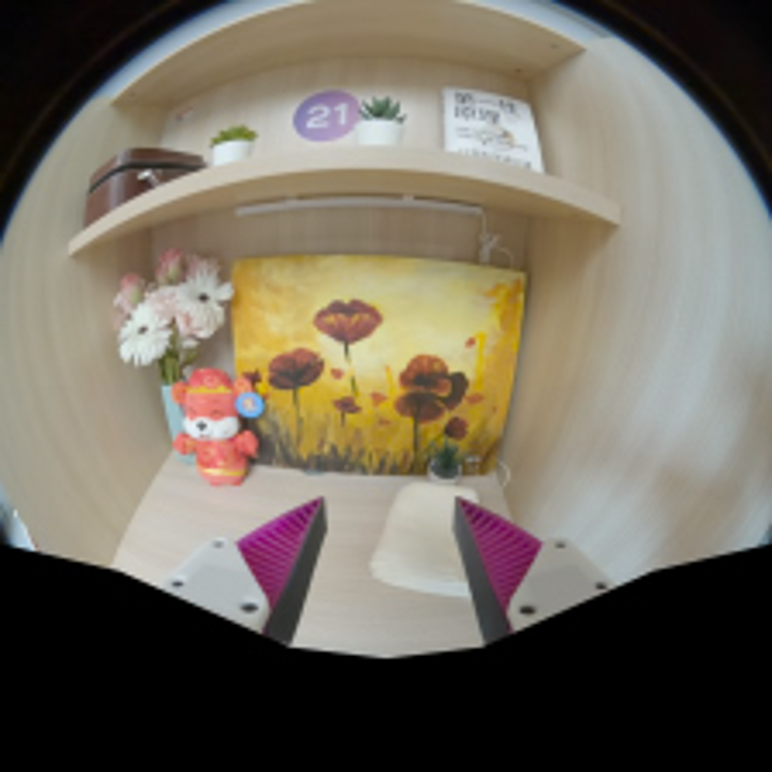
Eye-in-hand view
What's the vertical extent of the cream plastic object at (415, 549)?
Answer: 51mm
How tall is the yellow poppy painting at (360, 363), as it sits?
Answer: 376mm
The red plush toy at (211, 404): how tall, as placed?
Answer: 210mm
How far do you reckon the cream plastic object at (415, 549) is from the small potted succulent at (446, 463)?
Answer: 173mm
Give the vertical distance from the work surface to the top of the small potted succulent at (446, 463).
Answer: 121mm
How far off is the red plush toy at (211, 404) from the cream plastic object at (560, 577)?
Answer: 513mm
